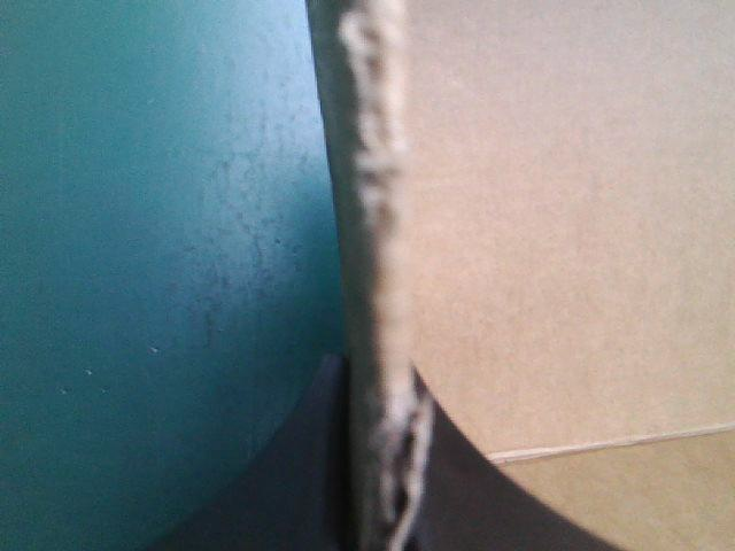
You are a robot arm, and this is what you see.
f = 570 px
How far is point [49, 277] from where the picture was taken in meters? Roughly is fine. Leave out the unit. 0.27
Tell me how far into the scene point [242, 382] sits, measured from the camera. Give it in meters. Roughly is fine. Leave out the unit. 0.28
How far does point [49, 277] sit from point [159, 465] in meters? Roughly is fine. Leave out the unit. 0.10
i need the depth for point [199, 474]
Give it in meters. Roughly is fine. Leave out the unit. 0.28
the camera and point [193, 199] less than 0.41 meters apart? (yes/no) yes
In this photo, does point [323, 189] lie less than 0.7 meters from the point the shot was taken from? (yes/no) yes
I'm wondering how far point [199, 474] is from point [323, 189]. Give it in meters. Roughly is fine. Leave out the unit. 0.15
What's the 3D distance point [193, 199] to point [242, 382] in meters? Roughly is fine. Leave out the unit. 0.10
